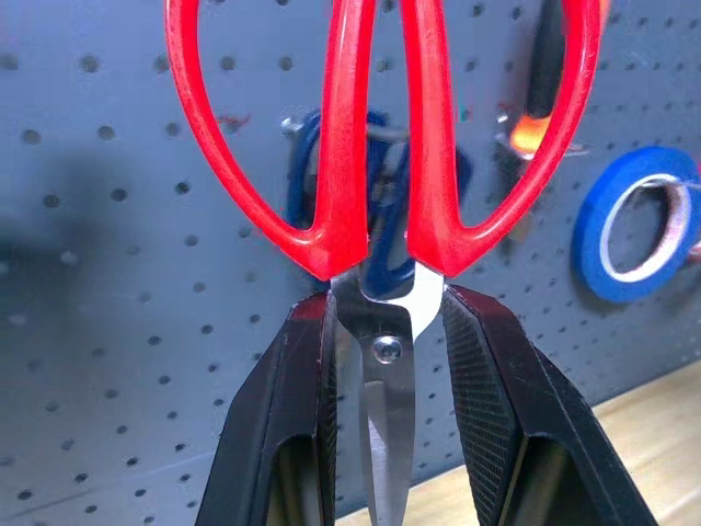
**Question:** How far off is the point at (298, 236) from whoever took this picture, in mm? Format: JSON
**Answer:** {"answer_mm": 93}

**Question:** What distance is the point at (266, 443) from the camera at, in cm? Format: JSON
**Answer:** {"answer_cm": 6.1}

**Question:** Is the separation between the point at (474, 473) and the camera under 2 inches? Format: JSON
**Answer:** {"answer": false}

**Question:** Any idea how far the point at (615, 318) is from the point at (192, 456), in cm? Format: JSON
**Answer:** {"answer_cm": 35.7}

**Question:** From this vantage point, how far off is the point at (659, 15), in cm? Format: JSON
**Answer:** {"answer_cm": 26.4}

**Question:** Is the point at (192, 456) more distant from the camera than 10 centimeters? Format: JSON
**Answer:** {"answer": true}

